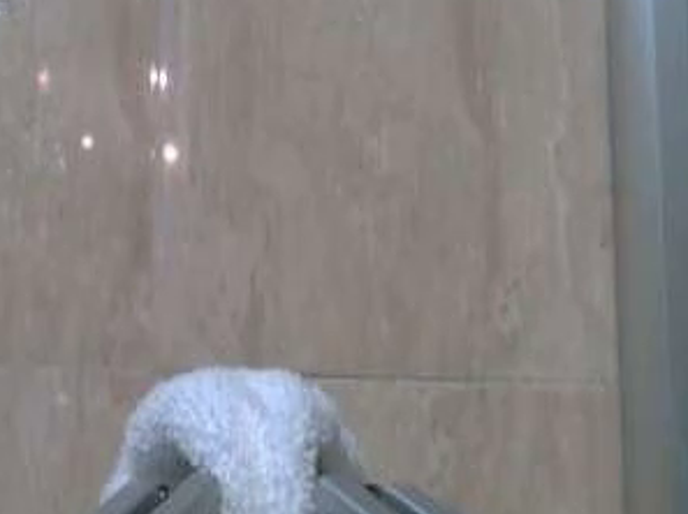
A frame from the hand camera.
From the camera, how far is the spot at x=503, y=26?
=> approx. 17.4in
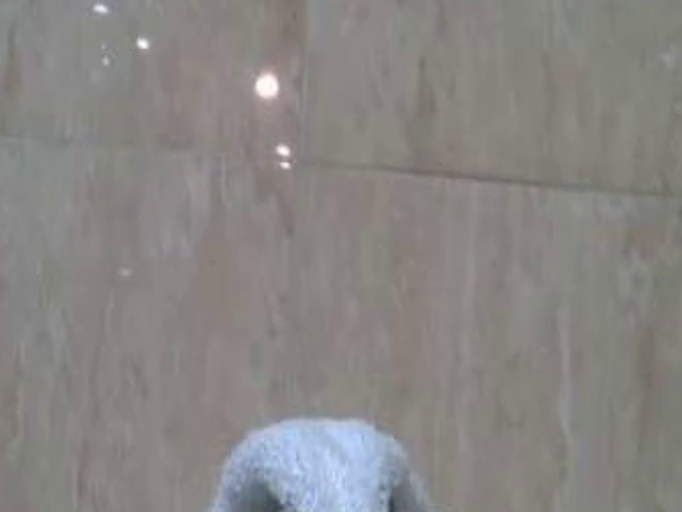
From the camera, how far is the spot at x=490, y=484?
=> approx. 11.6in
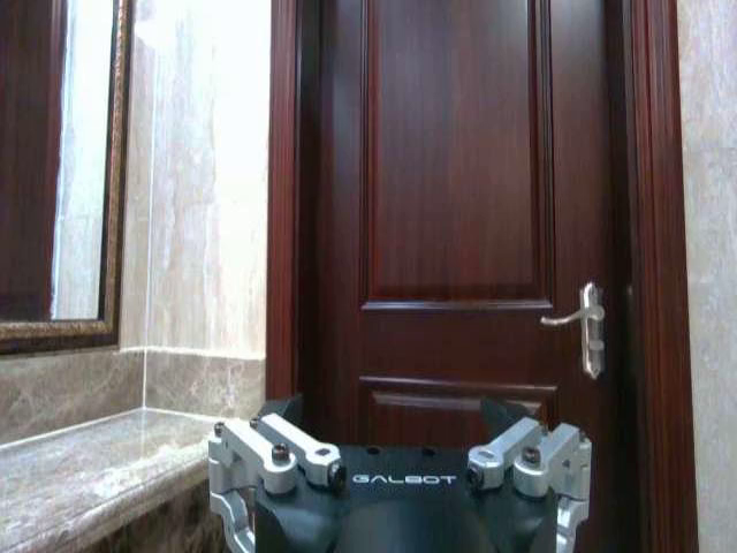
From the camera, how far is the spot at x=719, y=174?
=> approx. 24.6in
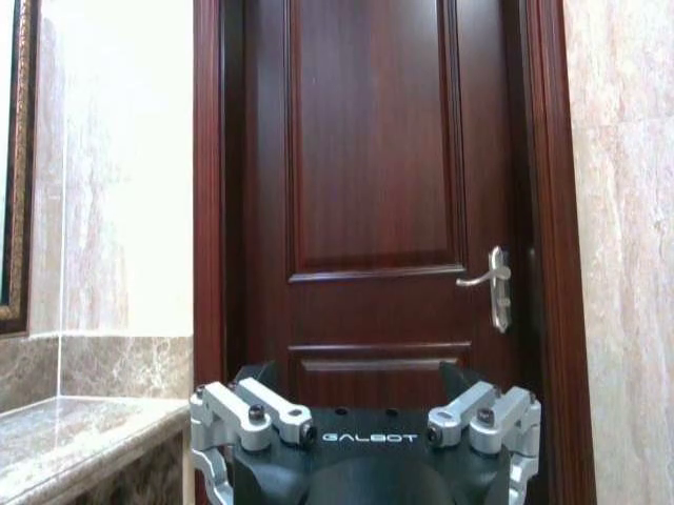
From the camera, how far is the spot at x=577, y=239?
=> approx. 25.9in
